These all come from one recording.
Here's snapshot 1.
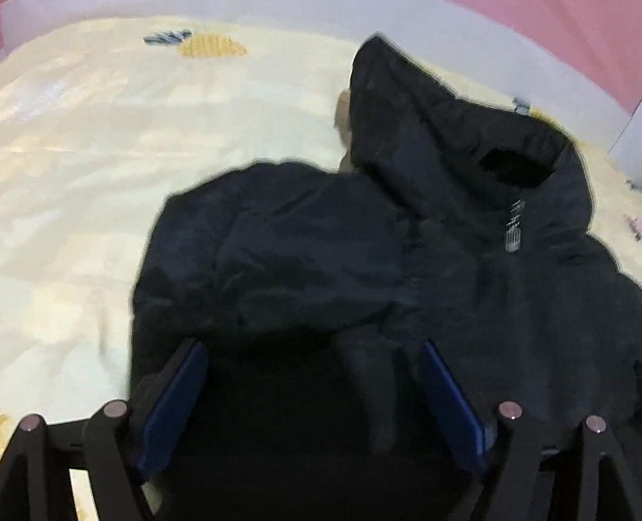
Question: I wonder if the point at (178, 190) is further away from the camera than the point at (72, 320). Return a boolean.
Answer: true

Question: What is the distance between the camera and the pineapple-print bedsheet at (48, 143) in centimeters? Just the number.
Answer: 23

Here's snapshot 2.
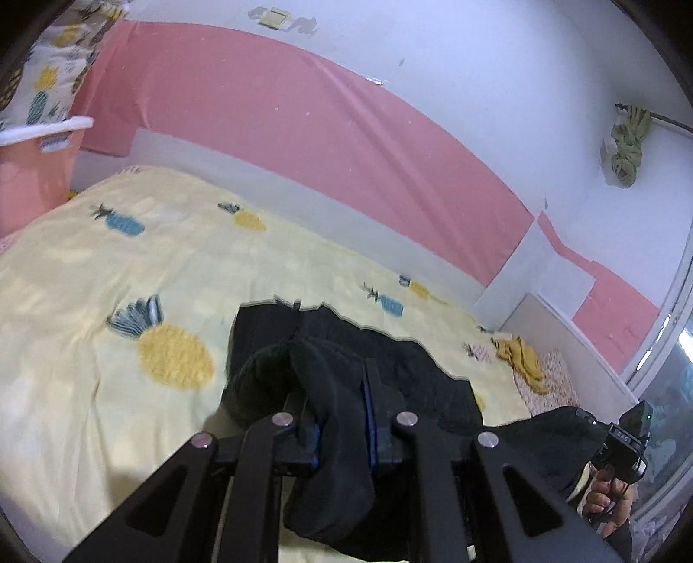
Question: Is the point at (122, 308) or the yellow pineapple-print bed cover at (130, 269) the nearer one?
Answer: point at (122, 308)

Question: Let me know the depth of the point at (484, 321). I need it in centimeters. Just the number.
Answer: 130

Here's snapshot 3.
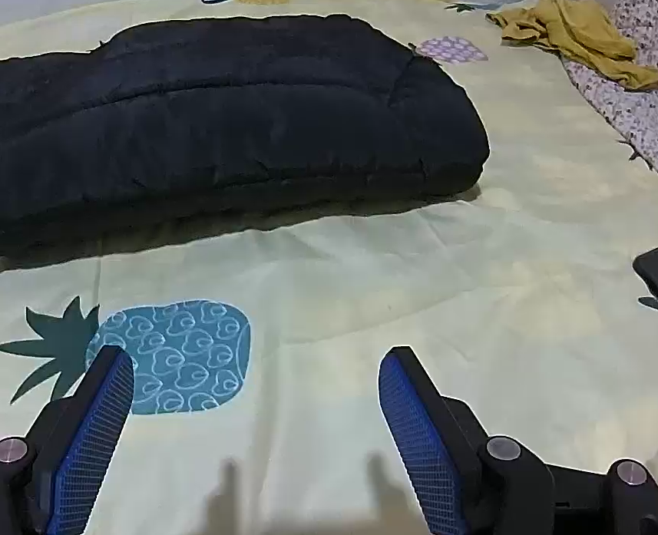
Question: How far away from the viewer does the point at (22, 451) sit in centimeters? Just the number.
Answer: 7

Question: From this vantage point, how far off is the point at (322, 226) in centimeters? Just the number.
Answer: 36

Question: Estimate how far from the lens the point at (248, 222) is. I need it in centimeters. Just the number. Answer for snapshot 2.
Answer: 78

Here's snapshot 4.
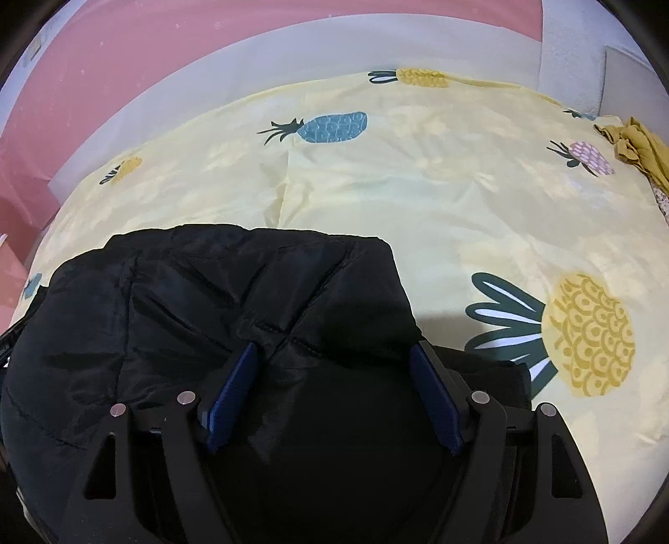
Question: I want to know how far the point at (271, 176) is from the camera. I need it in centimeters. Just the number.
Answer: 28

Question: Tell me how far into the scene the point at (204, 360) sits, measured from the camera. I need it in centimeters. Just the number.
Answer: 12

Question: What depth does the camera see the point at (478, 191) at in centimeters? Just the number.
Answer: 21

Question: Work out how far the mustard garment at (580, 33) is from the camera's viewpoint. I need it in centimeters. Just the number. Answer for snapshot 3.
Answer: 66

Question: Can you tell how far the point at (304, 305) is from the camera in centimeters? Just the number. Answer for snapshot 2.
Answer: 61

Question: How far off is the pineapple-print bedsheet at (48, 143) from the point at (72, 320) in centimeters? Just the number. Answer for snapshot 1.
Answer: 22

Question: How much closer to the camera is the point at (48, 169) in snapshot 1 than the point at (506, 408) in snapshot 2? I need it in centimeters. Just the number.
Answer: 50

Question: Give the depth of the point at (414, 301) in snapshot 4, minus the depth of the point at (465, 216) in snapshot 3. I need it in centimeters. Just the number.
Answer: -22

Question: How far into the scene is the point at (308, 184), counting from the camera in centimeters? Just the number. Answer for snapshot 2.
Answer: 86

